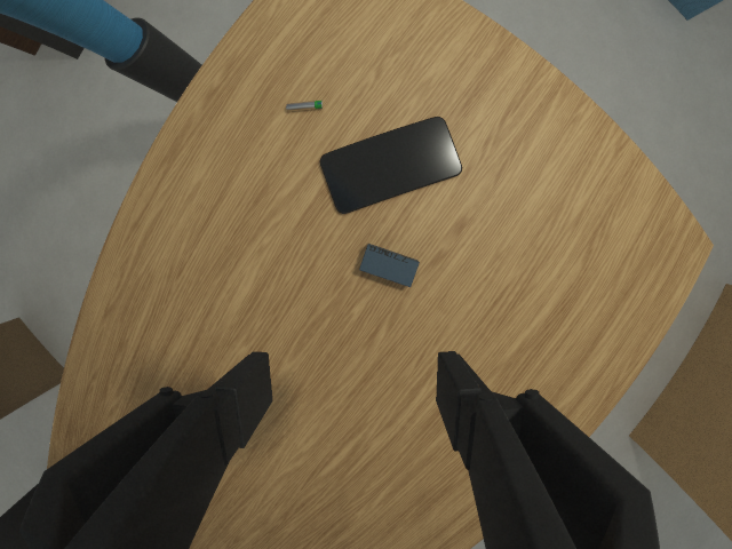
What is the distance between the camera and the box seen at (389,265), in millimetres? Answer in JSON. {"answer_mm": 422}
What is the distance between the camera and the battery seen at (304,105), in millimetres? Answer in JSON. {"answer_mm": 410}
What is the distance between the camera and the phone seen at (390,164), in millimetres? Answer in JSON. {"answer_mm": 420}
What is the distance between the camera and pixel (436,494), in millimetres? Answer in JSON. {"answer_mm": 501}
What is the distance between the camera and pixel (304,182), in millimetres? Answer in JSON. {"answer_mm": 435}
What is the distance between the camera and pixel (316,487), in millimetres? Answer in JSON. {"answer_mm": 506}
